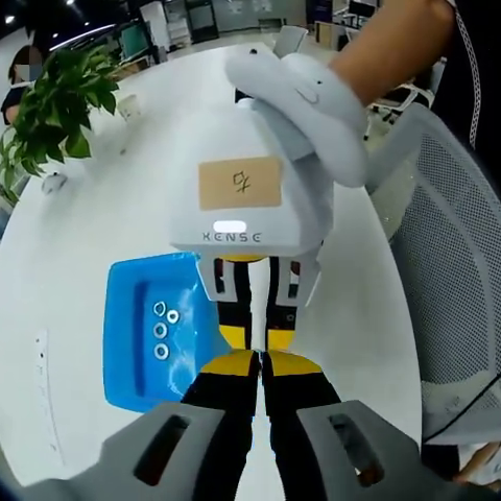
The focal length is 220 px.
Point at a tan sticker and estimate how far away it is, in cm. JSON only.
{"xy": [244, 182], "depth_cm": 6.4}
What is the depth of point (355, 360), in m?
0.203
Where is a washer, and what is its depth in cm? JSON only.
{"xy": [161, 350], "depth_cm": 22.3}
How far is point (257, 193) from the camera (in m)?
0.064
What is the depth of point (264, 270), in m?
0.261
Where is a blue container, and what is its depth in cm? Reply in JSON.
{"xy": [140, 381], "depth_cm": 20.4}
